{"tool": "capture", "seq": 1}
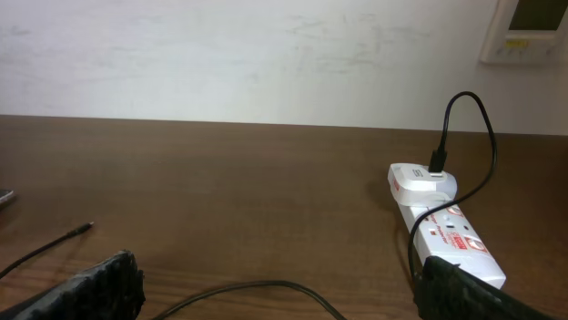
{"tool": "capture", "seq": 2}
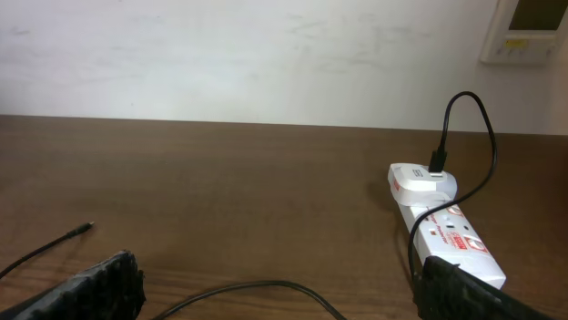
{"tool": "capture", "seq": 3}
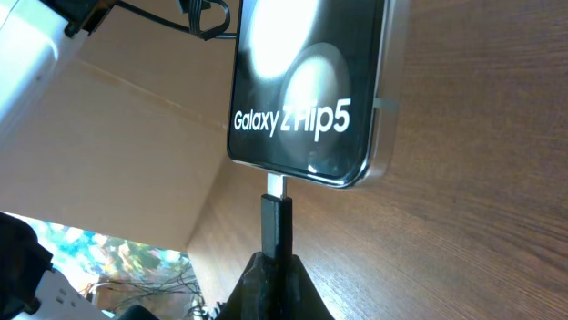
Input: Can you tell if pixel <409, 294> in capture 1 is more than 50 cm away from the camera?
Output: no
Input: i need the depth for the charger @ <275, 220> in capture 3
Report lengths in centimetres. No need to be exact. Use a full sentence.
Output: Along the camera's viewing axis, the charger @ <275, 220> in capture 3 is 9 cm out.
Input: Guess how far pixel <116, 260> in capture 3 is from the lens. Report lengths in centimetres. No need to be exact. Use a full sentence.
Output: In camera coordinates, pixel <116, 260> in capture 3 has a depth of 234 cm.
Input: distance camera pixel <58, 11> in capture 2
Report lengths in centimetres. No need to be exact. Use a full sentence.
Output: The distance between the camera and pixel <58, 11> in capture 2 comes out to 54 cm.
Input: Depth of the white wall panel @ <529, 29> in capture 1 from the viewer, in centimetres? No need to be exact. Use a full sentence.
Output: The scene depth at the white wall panel @ <529, 29> in capture 1 is 51 cm.
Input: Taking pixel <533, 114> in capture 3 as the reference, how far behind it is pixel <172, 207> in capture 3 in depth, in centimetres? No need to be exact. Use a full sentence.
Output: Along the optical axis, pixel <172, 207> in capture 3 is offset behind pixel <533, 114> in capture 3 by 60 cm.
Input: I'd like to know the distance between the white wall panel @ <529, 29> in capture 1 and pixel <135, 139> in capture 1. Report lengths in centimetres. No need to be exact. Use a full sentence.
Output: The actual distance between the white wall panel @ <529, 29> in capture 1 and pixel <135, 139> in capture 1 is close to 73 cm.
